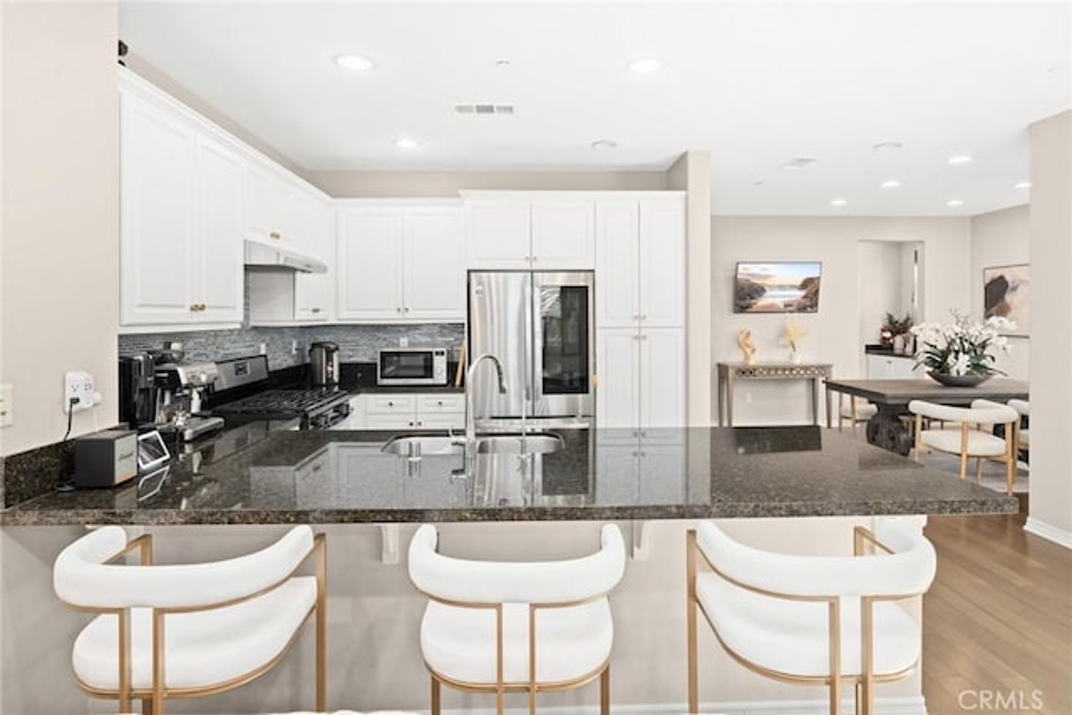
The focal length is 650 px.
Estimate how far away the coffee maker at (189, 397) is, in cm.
271.7
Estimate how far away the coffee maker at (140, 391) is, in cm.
250.4
